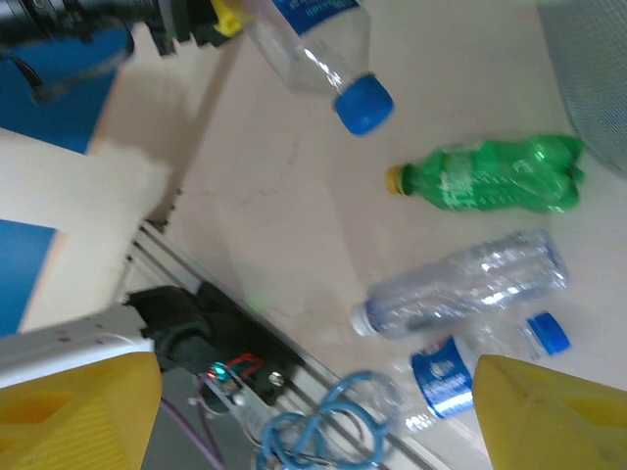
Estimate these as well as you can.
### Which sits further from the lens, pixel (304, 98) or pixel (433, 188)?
Pixel (304, 98).

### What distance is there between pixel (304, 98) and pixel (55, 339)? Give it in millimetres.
392 millimeters.

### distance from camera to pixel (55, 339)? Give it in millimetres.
327 millimeters.

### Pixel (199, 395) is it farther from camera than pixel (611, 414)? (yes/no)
Yes.

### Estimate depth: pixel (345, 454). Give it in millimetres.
389 millimeters.

